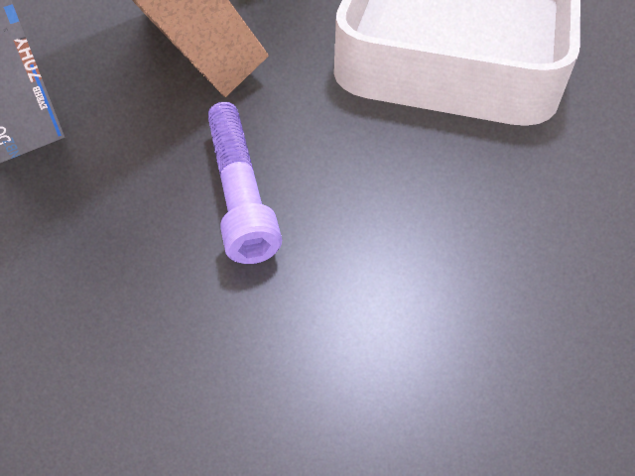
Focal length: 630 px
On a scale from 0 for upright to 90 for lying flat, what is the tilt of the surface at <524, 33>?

90 degrees.

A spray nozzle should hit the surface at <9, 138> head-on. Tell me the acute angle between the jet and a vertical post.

90 degrees.

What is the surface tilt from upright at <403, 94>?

0 degrees.

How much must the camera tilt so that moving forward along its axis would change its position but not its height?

51 degrees.

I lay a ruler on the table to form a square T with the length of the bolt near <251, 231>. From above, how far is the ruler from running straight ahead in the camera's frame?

76 degrees.

